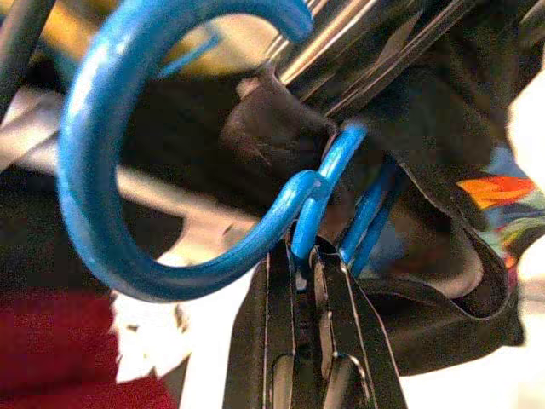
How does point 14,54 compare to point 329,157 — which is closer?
point 329,157

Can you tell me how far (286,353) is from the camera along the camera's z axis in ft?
0.222

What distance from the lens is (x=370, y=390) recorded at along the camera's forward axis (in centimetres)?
6.3

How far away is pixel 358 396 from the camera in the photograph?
0.064m

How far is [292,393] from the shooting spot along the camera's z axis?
0.065 m

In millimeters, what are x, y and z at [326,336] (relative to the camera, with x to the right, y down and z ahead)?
(11, 27, 71)

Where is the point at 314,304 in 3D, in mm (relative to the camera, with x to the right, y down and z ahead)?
(9, 24, 81)

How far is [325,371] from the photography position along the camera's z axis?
0.222 ft

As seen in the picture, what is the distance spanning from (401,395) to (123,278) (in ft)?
0.182

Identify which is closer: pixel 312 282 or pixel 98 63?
pixel 98 63

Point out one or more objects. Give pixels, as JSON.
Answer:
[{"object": "blue hanger", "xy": [88, 169]}]

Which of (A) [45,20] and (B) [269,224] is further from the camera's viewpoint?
(A) [45,20]

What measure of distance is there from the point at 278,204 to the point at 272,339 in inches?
1.18

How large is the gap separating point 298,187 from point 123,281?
0.043 metres

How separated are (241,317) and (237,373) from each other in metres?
0.011

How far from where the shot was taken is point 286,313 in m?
0.074

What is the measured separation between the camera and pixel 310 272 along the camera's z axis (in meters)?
0.089

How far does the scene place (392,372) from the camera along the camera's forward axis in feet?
0.213
